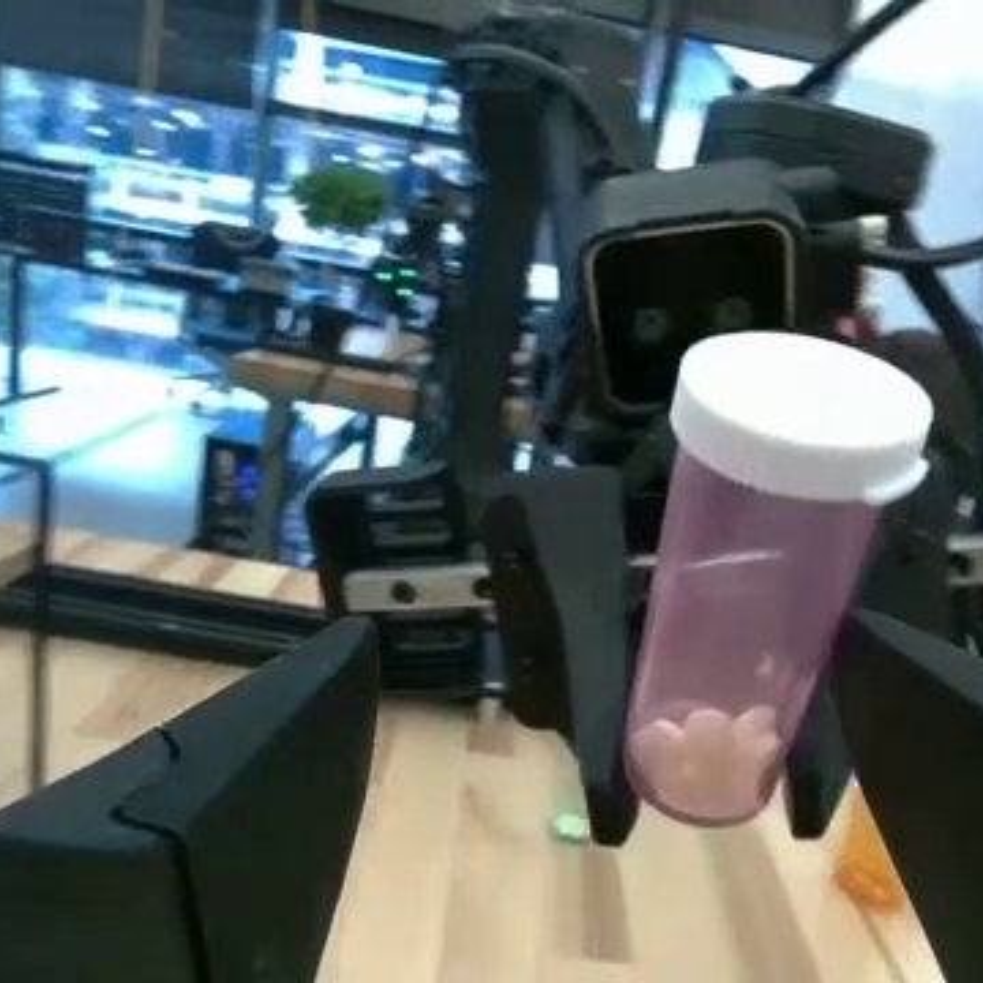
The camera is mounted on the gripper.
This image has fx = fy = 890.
Input: Must the end effector translate rightward to align with the pink bottle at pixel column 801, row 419? Return a boolean.
Output: True
